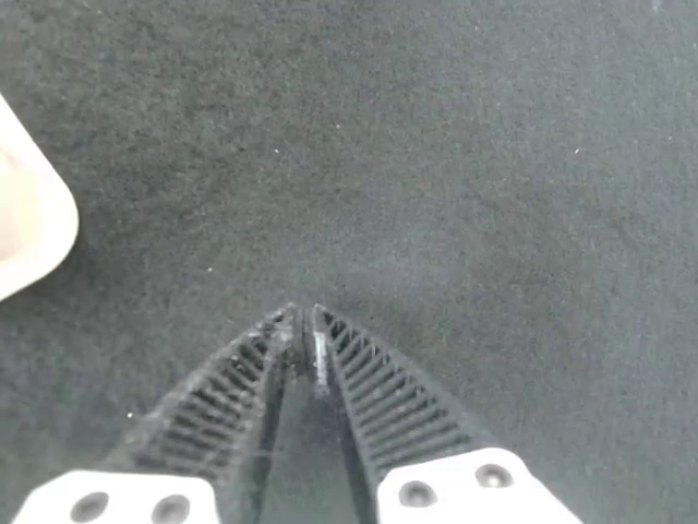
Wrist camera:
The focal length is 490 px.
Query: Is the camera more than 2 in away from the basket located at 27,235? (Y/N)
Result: Y.
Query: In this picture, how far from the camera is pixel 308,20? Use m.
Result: That's 0.17 m.
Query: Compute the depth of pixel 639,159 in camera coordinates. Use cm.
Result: Looks like 20 cm.
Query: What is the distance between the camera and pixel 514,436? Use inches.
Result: Roughly 6 in from the viewpoint.
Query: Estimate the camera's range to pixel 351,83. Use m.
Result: Looks like 0.17 m.
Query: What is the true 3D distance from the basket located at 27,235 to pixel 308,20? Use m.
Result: About 0.11 m, straight-line.
